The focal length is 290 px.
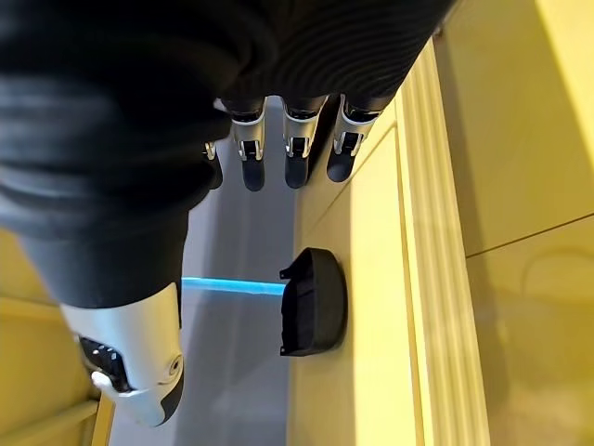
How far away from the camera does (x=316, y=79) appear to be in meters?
0.081

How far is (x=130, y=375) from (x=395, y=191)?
221 millimetres

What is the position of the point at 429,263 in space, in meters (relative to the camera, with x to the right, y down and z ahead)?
(0.103, 0.018, 0.206)

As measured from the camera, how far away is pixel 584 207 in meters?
0.384

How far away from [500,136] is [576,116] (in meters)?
0.126

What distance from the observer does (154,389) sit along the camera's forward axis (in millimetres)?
81

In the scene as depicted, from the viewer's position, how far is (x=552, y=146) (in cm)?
43.0

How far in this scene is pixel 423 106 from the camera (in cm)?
24.5

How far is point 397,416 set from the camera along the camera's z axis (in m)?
0.206

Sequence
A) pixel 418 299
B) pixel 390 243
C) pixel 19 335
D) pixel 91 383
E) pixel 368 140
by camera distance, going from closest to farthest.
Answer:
1. pixel 418 299
2. pixel 390 243
3. pixel 368 140
4. pixel 19 335
5. pixel 91 383

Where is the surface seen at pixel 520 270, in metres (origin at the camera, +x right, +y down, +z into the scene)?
(0.382, 0.054, 0.471)

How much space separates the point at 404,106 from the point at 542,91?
384 millimetres

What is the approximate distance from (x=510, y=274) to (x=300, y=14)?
0.577 m

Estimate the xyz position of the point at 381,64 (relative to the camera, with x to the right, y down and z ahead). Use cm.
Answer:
(2.7, -4.7, 8.0)

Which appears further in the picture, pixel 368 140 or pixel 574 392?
pixel 574 392

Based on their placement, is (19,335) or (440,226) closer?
(440,226)

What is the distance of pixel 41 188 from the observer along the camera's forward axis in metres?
0.049

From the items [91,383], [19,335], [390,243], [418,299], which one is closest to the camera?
[418,299]

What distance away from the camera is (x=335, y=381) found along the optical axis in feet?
1.137

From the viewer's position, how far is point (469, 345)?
19.2 cm

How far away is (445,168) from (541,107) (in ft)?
1.246

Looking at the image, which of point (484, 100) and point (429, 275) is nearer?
point (429, 275)

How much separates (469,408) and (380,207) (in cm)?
15.8
